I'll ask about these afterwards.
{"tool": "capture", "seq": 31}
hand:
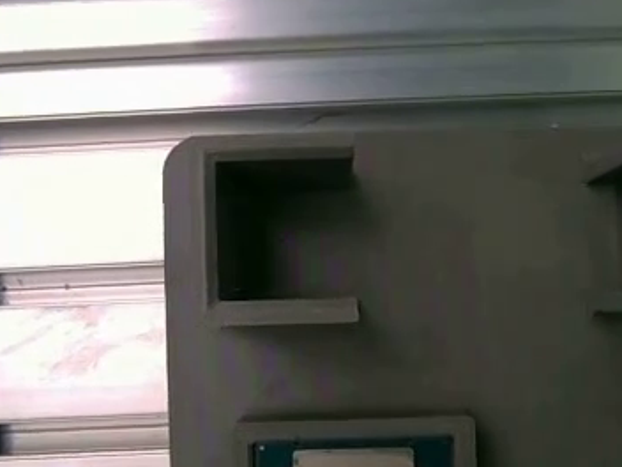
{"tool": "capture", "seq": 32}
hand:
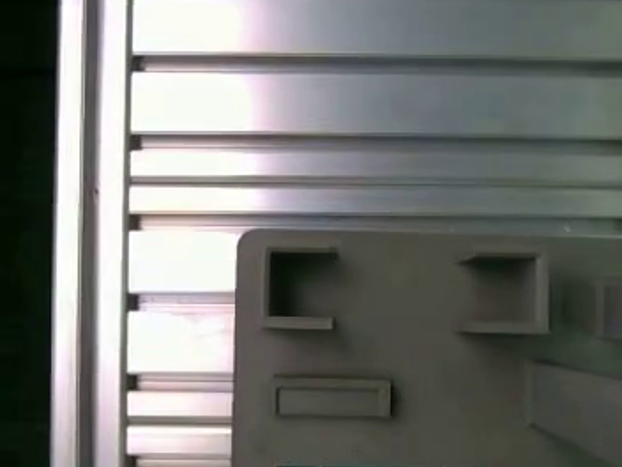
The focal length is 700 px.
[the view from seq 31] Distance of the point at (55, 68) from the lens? 19.2 centimetres.
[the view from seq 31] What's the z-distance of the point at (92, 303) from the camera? Somewhere near 18.6 centimetres.
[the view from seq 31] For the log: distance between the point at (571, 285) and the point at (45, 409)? The distance is about 14.1 centimetres.
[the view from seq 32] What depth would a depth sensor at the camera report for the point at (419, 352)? Looks like 33.6 centimetres.
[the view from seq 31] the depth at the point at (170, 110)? Roughly 19.1 centimetres from the viewpoint.
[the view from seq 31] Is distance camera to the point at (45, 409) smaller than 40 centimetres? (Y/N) Y.
